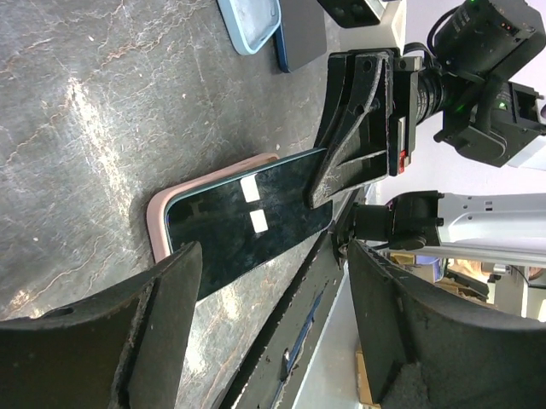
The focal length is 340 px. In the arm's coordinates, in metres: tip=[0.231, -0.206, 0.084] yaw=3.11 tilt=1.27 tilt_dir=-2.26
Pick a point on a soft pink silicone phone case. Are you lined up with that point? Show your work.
Soft pink silicone phone case: at (159, 200)
Spot straight below the gripper: (155, 239)
Gap right in the picture ≈ 0.003 m
Gap up in the picture ≈ 0.021 m
Picture right, in the arm's axes = (cos(yaw), sin(yaw)) = (cos(3.11), sin(3.11)) = (-1.000, 0.032)
Picture up, in the arm's axes = (-sin(yaw), cos(yaw)) = (-0.032, -1.000)
Move = gap right · picture right + gap up · picture up = 0.003 · (-1.000, 0.032) + 0.021 · (-0.032, -1.000) = (-0.004, -0.021) m
Target = tip + move = (0.231, -0.206) + (-0.004, -0.021) = (0.227, -0.227) m
Distance to move = √((-0.004)² + (-0.021)²) = 0.021 m
Lined up (within 0.02 m)? 0.021 ≥ 0.02, so no
